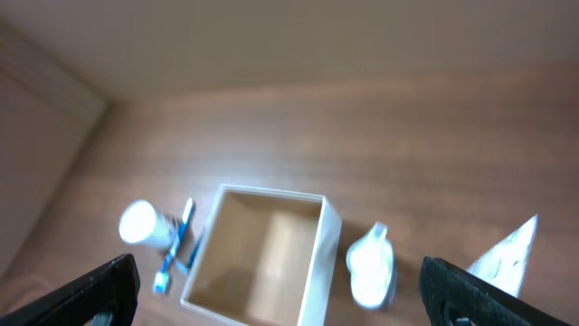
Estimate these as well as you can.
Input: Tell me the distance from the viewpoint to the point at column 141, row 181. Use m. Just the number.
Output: 0.735
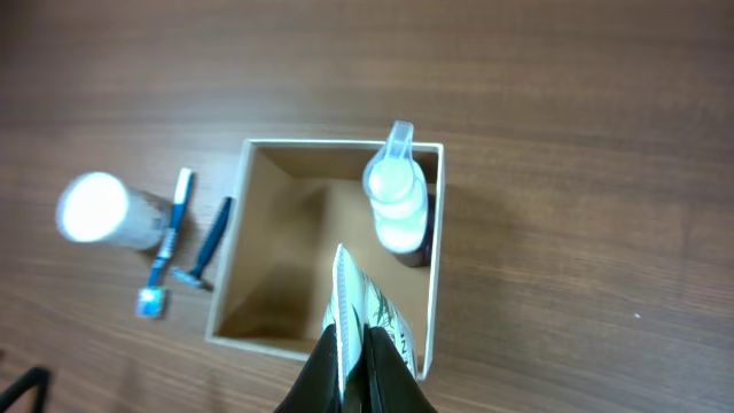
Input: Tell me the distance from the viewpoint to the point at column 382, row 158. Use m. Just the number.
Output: 0.248
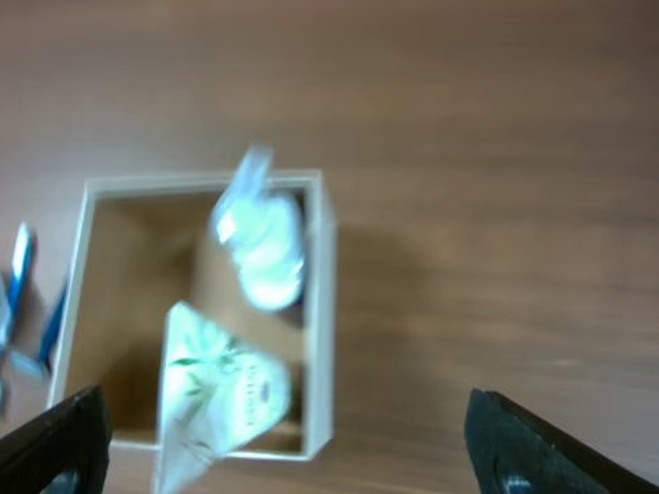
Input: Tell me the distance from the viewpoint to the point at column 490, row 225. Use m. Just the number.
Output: 0.393
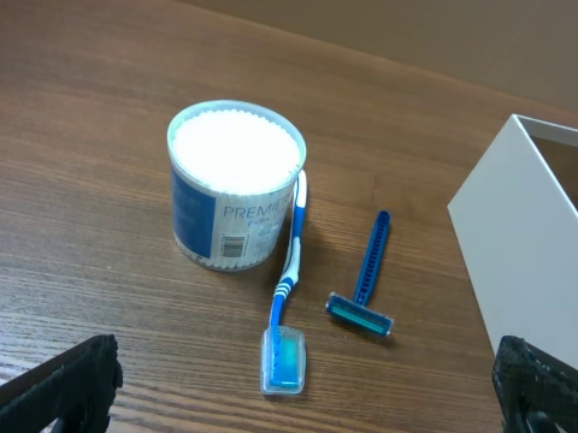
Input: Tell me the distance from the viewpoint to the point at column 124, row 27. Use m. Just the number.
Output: 0.462
